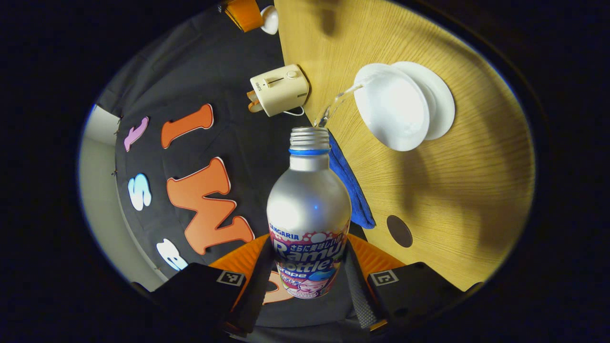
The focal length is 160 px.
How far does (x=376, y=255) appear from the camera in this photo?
0.09 metres

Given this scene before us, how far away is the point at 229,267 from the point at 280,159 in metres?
0.54

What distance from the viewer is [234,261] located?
82 mm

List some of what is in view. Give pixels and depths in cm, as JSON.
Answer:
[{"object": "tilted bottle", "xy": [309, 214], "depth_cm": 8.4}]

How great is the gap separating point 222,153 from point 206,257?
47.3cm

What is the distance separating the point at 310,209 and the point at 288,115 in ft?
1.84

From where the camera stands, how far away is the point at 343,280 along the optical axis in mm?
448

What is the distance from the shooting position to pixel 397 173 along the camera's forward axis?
0.20m

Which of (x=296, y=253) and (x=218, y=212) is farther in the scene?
(x=218, y=212)

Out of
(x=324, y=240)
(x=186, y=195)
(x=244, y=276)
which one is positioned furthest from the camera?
(x=186, y=195)

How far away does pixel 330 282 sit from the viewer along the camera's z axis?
113 millimetres

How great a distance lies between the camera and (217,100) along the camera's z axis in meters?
0.46

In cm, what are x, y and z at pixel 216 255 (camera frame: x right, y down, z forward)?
(-32.7, 33.8, 41.4)

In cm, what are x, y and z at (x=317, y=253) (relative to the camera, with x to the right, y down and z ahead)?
(0.8, 6.0, 9.0)

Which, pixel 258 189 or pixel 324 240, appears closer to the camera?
pixel 324 240

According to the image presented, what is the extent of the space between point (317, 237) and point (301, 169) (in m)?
0.05

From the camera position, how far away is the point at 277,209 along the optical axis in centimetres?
9.1

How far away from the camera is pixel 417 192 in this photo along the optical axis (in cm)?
17.0
